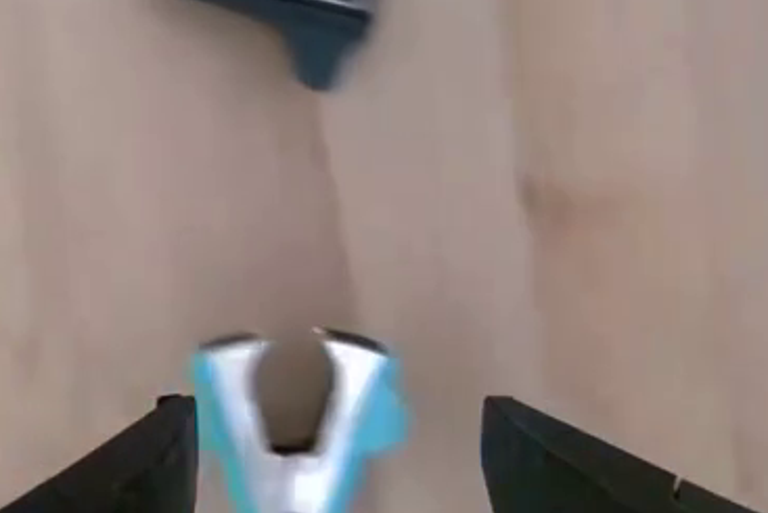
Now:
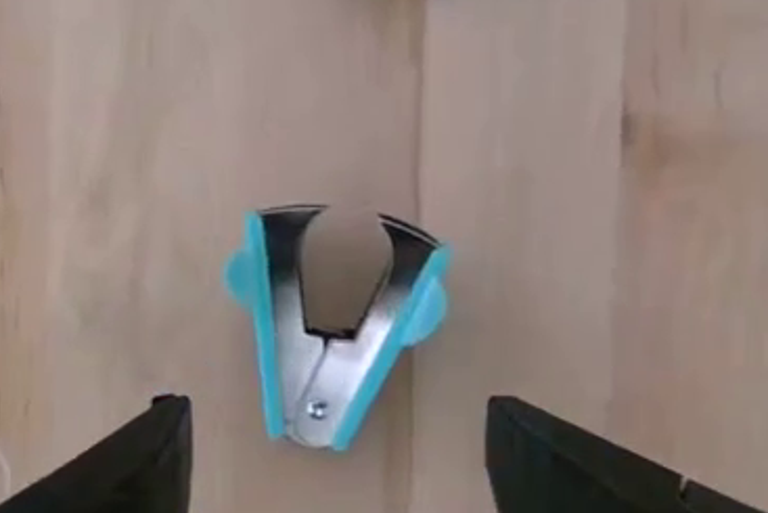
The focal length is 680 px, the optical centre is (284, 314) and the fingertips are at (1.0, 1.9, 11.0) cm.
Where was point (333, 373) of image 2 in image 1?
[301, 487]
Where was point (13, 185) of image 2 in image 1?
out of view
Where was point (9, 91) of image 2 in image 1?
out of view
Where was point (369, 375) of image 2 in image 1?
[336, 482]
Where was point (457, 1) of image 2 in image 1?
[349, 99]
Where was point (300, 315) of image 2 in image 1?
[260, 438]
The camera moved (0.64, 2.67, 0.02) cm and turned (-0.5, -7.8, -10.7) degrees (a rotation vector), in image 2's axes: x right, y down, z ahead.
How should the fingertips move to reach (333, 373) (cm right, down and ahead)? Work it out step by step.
Match in image 1: (301, 487)
Lens distortion: small
Corrected for the turn = (301, 487) rotated by (0.5, 7.8, 10.7) degrees = (361, 491)
Disparity in y = 491 - 373 = 118 px
Pixels from centre = 491 - 314 = 177 px
Depth = (focal length * move down - pixels from centre * move ahead) / disparity = (680 * 2.67 - 177 * 0.02) / 118 = (1815.6 - 3.54) / 118 = 1812.06 / 118 = 15.4 cm
Right of the camera = (x - centre x) * depth / focal length = (333 - 284) * 15.4 / 680 = 1.1 cm
Down from the camera = (y - centre y) * depth / focal length = (373 - 314) * 15.4 / 680 = 1.3 cm
From the fingertips = (right, down, depth) - fingertips = (1.1, 1.3, 15.4) - (1.0, 1.9, 11.0) = (0.1, -0.6, 4.4) cm
Between the fingers? no
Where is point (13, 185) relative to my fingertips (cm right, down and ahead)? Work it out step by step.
Match in image 1: out of view, so can't triangulate
Depth by eye: about 17.3 cm
Right of the camera = (x - centre x) * depth / focal length = (13 - 284) * 17.3 / 680 = -6.9 cm
Down from the camera = (y - centre y) * depth / focal length = (185 - 314) * 17.3 / 680 = -3.3 cm
From the fingertips = (right, down, depth) - fingertips = (-6.9, -3.3, 17.3) - (1.0, 1.9, 11.0) = (-7.9, -5.2, 6.3) cm
Between the fingers? no
